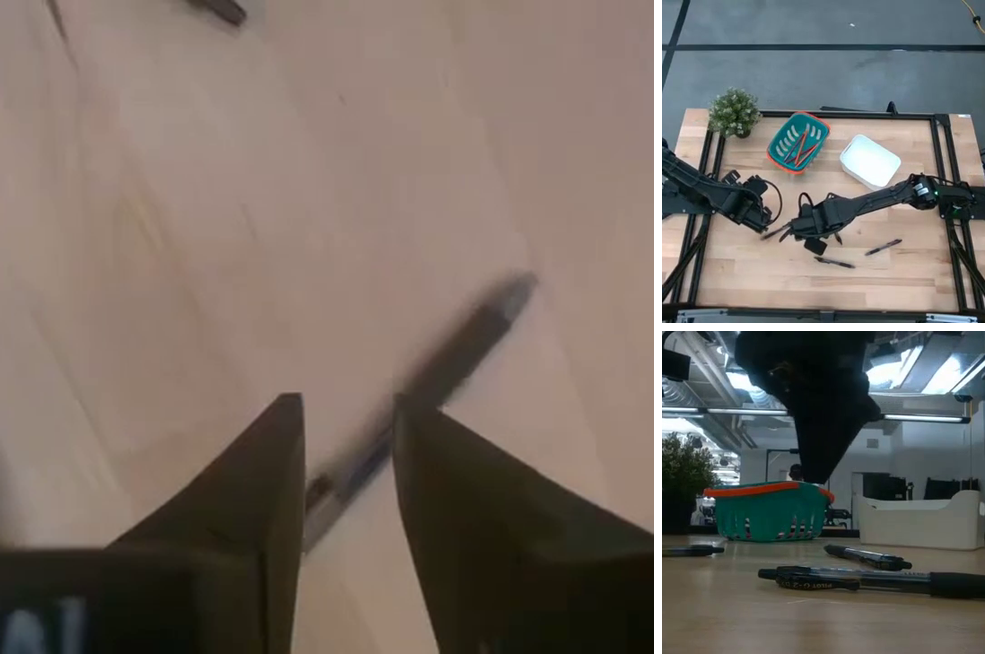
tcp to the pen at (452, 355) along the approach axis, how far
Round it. ~7 centimeters.
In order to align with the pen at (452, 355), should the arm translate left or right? Right.
